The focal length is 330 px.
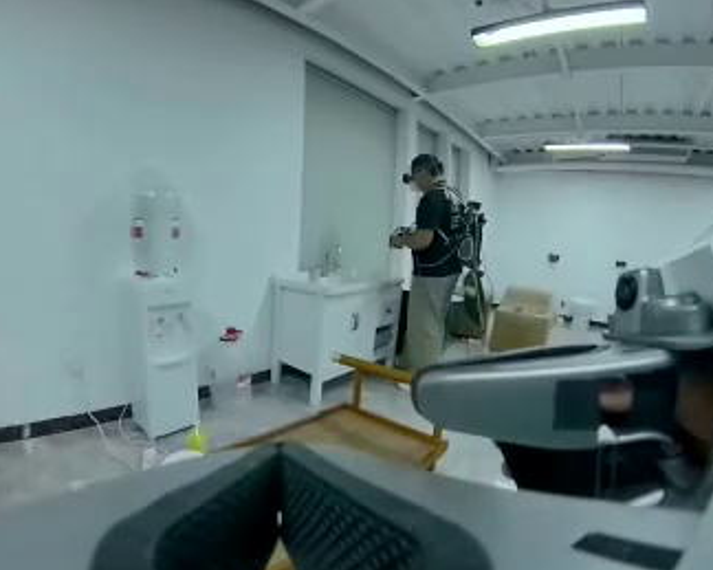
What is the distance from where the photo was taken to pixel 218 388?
1.87 meters

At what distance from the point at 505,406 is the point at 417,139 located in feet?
13.13

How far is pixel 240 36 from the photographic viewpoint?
180.2 centimetres

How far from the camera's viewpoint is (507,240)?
551.8 cm

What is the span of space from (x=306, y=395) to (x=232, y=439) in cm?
71.9

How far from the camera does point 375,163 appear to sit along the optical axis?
3290mm

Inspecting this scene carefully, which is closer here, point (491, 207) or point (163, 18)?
point (163, 18)

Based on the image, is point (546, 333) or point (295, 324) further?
point (546, 333)

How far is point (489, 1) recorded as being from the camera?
6.654 ft

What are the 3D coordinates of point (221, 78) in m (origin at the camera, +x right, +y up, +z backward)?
(-0.782, 1.309, -1.738)

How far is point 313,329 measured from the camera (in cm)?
209.2

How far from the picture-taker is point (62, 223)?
116.8 centimetres

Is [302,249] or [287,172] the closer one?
[287,172]

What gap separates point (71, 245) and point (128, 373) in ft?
2.50

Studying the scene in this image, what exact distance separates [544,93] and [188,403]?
4552 millimetres

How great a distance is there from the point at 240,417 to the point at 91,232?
135.5cm

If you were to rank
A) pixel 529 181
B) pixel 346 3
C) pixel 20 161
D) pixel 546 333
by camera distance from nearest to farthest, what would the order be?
pixel 20 161 → pixel 346 3 → pixel 546 333 → pixel 529 181

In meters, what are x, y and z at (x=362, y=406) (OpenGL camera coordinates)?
(0.056, -0.814, -2.205)

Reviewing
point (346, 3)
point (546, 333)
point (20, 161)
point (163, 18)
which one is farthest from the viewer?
point (546, 333)

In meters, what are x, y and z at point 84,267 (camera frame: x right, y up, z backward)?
(-1.327, 0.086, -1.282)

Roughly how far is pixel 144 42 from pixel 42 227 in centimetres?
116.7

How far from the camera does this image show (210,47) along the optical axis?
1642 mm

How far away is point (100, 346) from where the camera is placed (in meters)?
1.39
